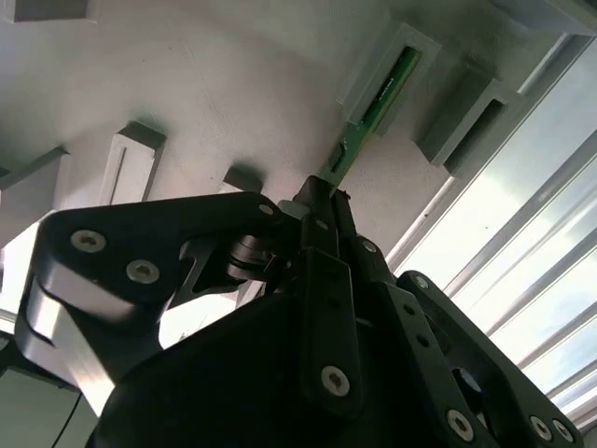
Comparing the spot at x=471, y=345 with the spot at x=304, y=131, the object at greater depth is the spot at x=304, y=131.
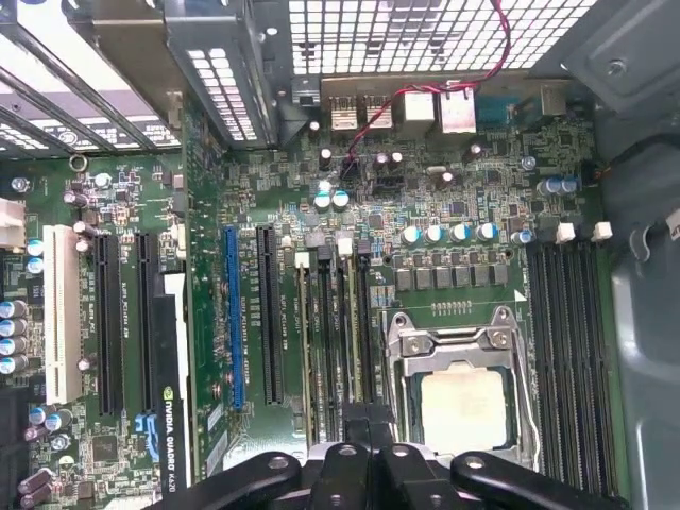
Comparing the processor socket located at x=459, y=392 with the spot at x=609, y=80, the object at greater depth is the processor socket located at x=459, y=392.
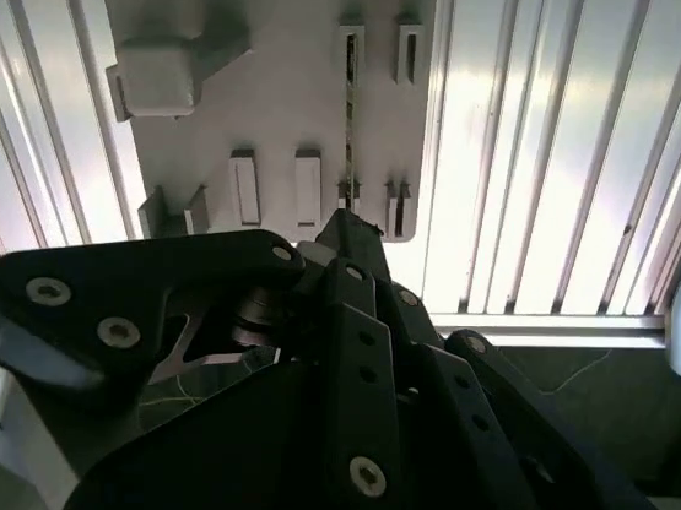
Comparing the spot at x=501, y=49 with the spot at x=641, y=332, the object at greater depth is the spot at x=641, y=332.
